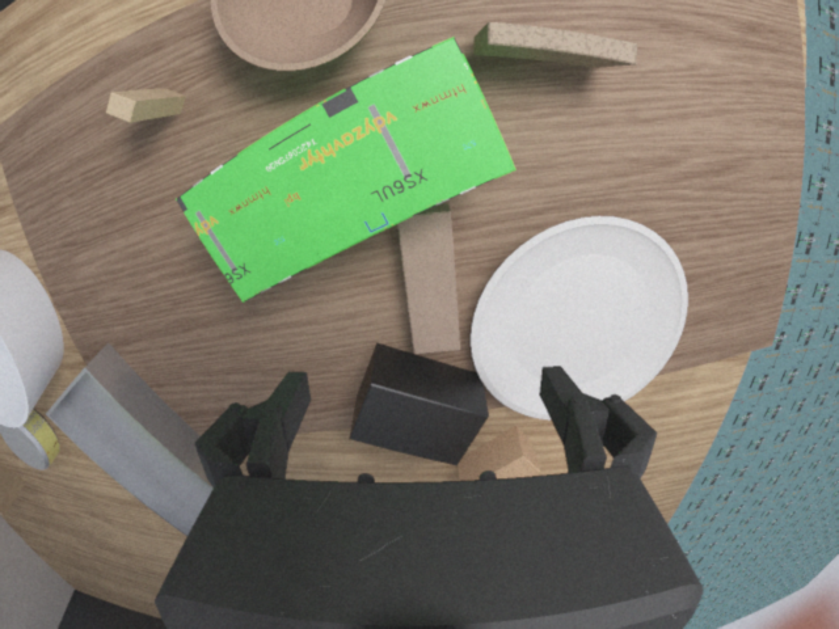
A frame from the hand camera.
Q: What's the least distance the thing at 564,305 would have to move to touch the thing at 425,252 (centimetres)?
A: roughly 0.8 cm
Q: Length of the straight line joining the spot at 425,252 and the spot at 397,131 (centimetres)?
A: roughly 9.0 cm
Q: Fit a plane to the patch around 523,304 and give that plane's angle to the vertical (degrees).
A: roughly 88 deg
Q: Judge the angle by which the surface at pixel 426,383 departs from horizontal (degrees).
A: roughly 90 deg
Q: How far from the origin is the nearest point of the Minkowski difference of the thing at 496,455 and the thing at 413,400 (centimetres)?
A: roughly 3.8 cm
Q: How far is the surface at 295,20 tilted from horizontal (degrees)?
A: roughly 0 deg
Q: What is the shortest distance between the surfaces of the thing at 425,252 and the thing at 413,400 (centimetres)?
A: roughly 1.1 cm
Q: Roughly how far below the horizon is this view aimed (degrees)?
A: roughly 61 deg
